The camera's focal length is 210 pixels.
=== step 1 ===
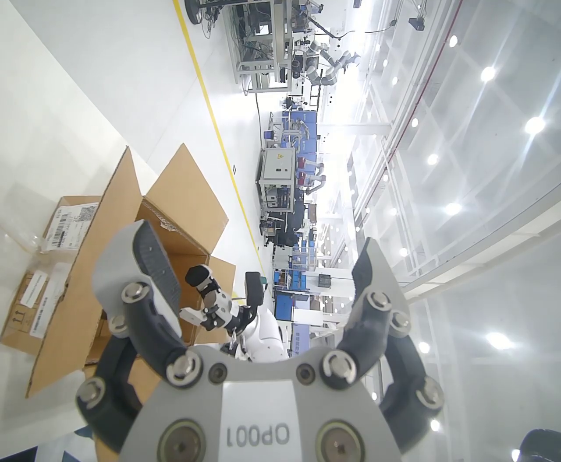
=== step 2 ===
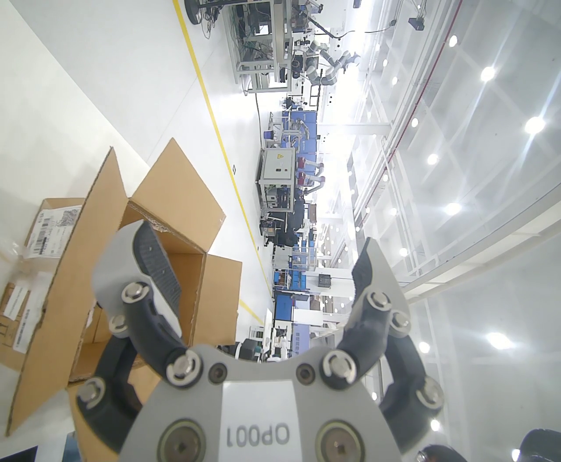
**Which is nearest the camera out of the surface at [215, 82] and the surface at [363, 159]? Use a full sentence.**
Of the two, the surface at [215, 82] and the surface at [363, 159], the one nearest the camera is the surface at [215, 82].

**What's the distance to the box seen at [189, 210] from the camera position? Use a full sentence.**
Along the camera's viewing axis, the box seen at [189, 210] is 1.4 ft out.

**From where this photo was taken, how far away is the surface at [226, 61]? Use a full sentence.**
From where the picture was taken, the surface at [226, 61] is about 8.9 ft away.

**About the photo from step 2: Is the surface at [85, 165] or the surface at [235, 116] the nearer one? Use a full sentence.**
Measured from the camera, the closer of the surface at [85, 165] and the surface at [235, 116] is the surface at [85, 165].

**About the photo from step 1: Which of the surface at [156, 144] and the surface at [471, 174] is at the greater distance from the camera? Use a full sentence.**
Comparing the surface at [156, 144] with the surface at [471, 174], the object at greater depth is the surface at [471, 174].

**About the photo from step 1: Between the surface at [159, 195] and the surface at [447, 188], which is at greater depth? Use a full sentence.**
Of the surface at [159, 195] and the surface at [447, 188], the camera is farther from the surface at [447, 188].

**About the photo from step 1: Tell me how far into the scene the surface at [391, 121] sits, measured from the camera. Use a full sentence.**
Measured from the camera, the surface at [391, 121] is 18.8 ft away.

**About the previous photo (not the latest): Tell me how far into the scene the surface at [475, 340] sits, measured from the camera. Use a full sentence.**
Relative to the camera, the surface at [475, 340] sits at a depth of 10.8 ft.

